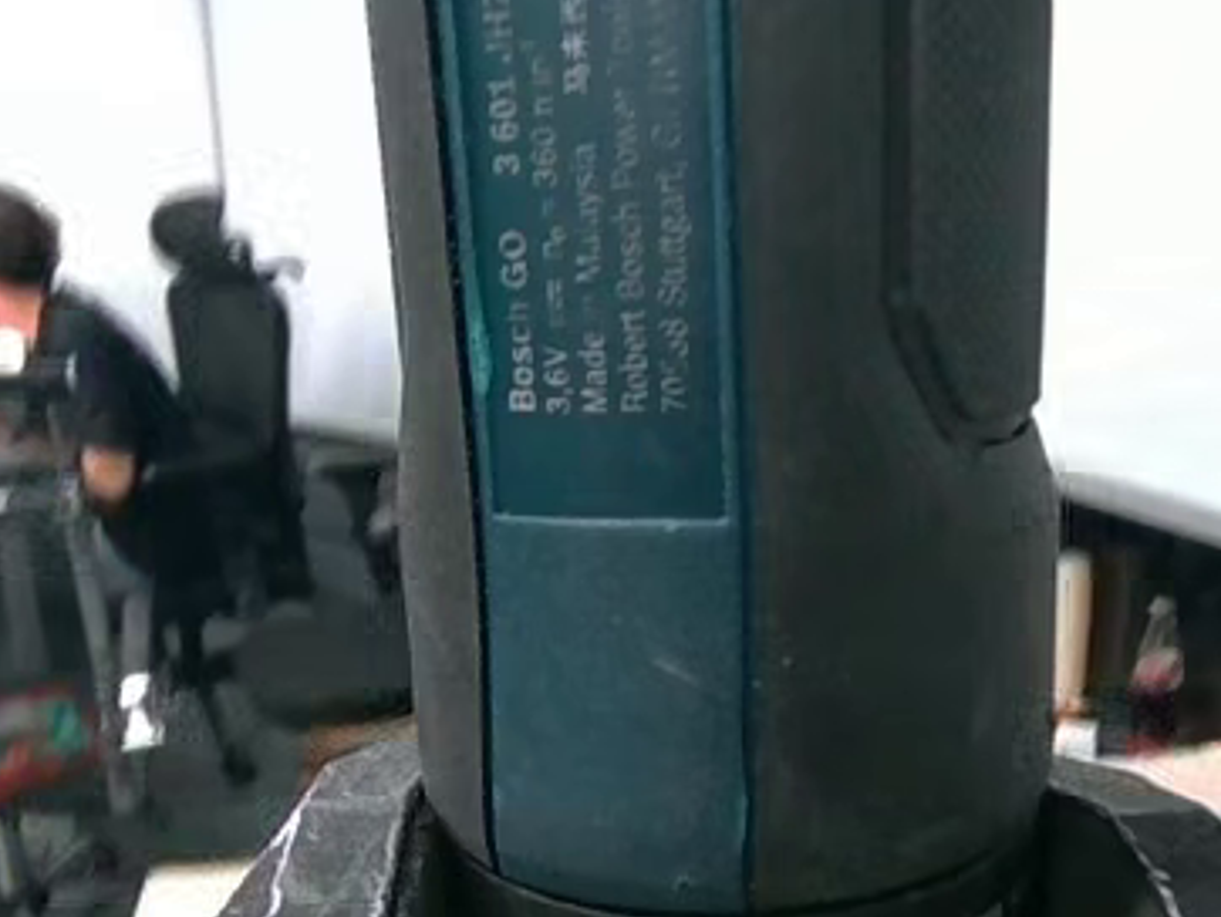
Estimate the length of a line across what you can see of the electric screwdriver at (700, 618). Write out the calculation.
Actual size ≈ 3.6 cm
Opposite edges: (413, 620), (1051, 617)
Size in the image = sqrt((1051 - 413)^2 + (620 - 617)^2) = 638 px
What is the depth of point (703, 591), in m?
0.066
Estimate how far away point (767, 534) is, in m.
0.065
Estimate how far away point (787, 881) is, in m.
0.070
